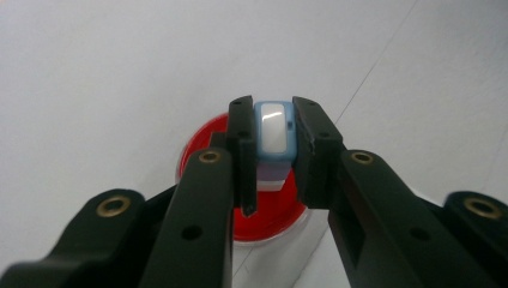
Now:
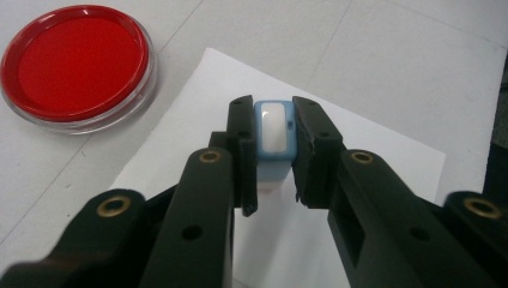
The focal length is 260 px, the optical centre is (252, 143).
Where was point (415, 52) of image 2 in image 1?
out of view
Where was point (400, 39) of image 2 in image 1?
out of view
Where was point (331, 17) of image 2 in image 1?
[489, 133]
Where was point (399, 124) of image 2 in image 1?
out of view
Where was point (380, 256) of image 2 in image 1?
on the gripper
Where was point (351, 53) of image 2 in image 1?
out of view
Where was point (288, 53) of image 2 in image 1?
[446, 174]
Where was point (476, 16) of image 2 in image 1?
out of view
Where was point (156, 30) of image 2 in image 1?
hidden
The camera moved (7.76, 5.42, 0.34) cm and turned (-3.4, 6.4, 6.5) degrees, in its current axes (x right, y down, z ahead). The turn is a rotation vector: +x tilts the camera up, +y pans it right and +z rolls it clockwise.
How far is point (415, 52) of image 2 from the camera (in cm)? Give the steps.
Same point in image 1: out of view, so can't triangulate
Depth by eye ≈ 17.0 cm
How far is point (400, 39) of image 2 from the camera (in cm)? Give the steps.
Same point in image 1: out of view, so can't triangulate
Depth by eye ≈ 17.3 cm
